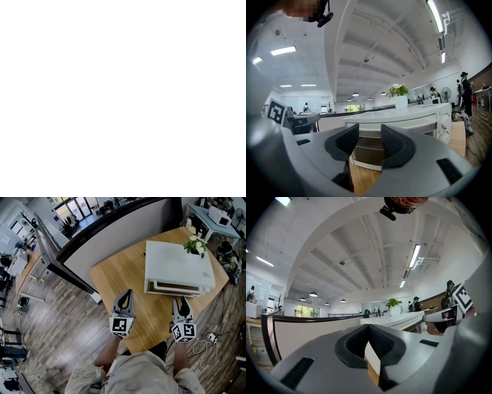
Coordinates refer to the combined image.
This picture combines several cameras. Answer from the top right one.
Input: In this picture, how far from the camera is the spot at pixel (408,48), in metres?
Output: 2.015 metres
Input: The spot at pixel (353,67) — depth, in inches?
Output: 140.2 inches
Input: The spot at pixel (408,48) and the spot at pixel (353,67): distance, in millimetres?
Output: 3325 millimetres
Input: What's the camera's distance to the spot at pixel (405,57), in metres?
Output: 2.912 metres
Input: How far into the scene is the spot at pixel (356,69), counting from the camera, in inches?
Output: 152.6 inches
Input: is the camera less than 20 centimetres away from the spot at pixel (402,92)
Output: no
